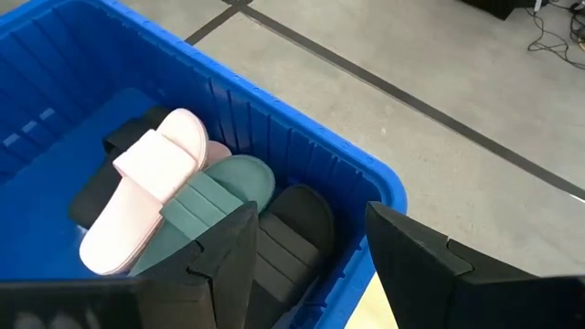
Q: On a mirror-reversed display of this view, which side of the pink slide at 157,164 would the black slide at 295,238 show up on, right or left?
A: Left
Q: Is the black slide at 295,238's pixel column index in the image higher than the pink slide at 157,164's?
A: Yes
